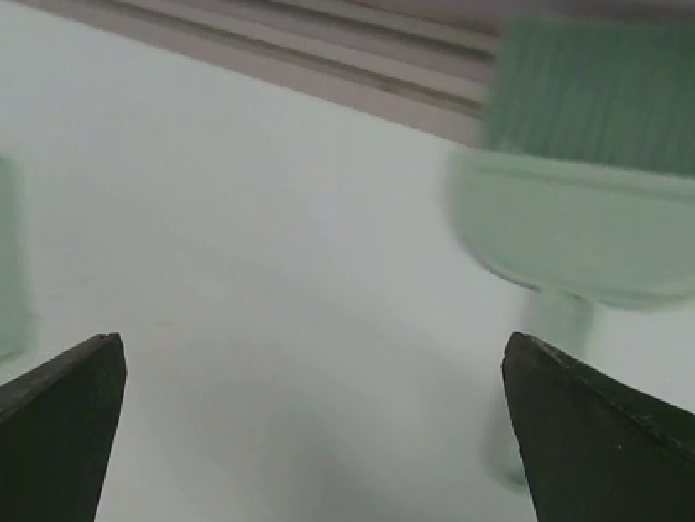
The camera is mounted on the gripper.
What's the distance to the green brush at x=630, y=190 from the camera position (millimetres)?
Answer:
The green brush at x=630, y=190 sits about 272 millimetres away.
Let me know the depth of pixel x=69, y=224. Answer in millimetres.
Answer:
395 millimetres.
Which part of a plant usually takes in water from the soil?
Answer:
The roots
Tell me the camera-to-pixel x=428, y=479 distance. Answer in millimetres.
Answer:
I'd estimate 268 millimetres.
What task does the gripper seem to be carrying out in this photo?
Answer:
It seems to be moving over a white surface, perhaps to pick up a green brush.
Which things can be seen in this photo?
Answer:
A green brush, part of a pale green object at the left edge, a white surface, a ridged strip along the top and two dark gripper fingers.
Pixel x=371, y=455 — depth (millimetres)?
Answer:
The camera is 280 millimetres from pixel x=371, y=455.
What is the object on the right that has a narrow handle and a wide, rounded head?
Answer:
A green brush
